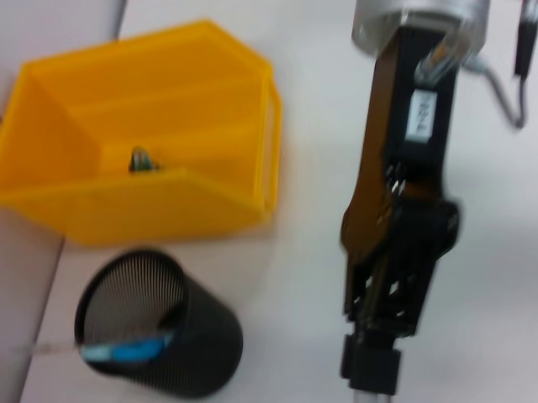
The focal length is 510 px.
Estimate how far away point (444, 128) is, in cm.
24.0
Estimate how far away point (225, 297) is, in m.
0.430
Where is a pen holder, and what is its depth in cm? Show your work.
Position in the image: (143, 295)
Edges: (82, 298), (241, 346)
Apparent span = √((241 − 82)² + (346 − 298)²) = 166 px
Actual span ≈ 12.5 cm
Distance = focal length × actual span / apparent span = 510 × 12.5 / 166 = 38.4 cm
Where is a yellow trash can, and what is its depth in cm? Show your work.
Position in the image: (186, 94)
Edges: (132, 39), (147, 240)
Apparent span = √((147 − 132)² + (240 − 39)²) = 202 px
Actual span ≈ 17.5 cm
Distance = focal length × actual span / apparent span = 510 × 17.5 / 202 = 44.2 cm
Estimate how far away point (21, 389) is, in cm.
45.4
